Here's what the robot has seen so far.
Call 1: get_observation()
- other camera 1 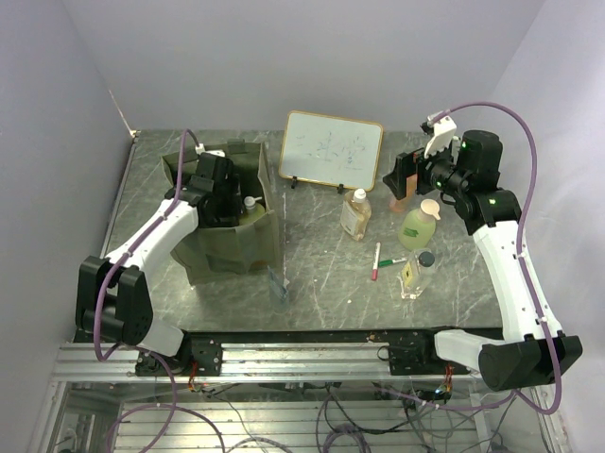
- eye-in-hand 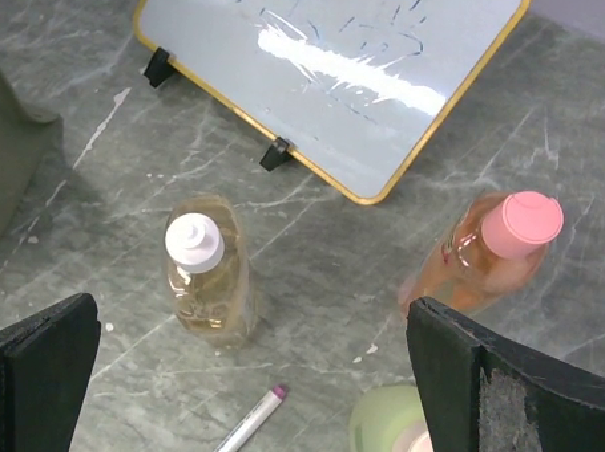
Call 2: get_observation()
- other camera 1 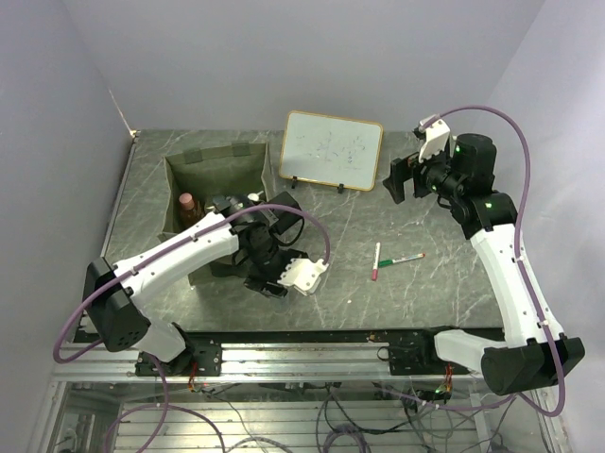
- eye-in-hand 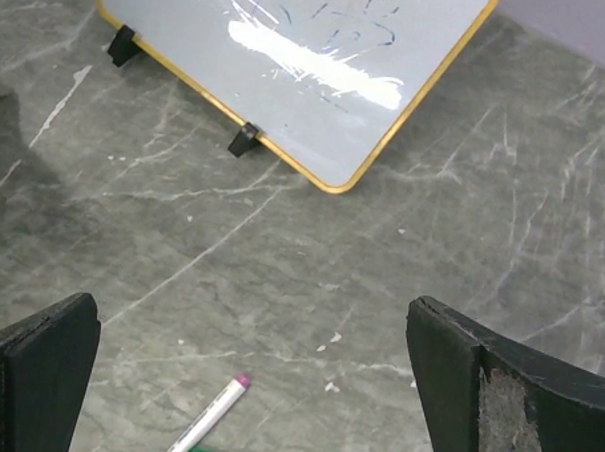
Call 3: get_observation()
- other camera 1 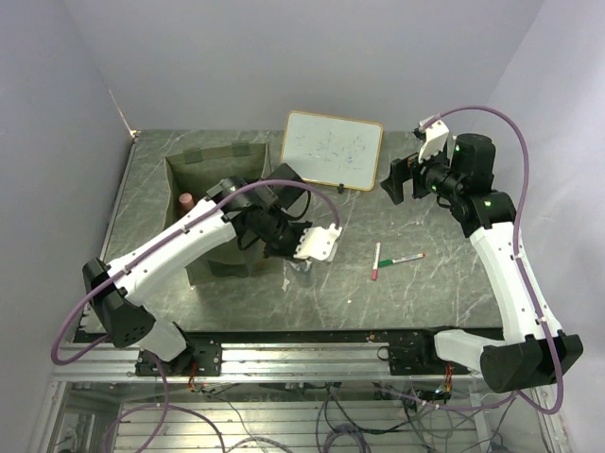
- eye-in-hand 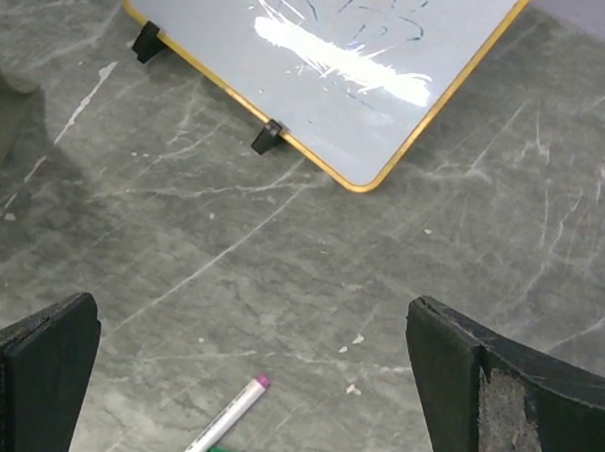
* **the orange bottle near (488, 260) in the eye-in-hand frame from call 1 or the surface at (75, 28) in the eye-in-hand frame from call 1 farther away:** The surface at (75, 28) in the eye-in-hand frame from call 1.
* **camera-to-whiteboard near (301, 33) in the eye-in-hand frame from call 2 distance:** 44.3 centimetres.
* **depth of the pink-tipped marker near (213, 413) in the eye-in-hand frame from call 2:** 40.8 centimetres.
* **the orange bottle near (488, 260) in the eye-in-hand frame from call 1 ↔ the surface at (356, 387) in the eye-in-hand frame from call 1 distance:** 18.9 centimetres.
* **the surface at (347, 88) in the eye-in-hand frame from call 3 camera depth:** 43.8 centimetres.
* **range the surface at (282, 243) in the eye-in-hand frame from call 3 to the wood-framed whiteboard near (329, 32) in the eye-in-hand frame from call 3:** 18.0 centimetres.
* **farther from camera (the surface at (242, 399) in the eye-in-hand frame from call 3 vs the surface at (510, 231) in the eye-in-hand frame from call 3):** The surface at (510, 231) in the eye-in-hand frame from call 3.
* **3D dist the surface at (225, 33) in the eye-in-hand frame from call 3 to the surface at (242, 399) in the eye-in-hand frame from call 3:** 31.2 centimetres.
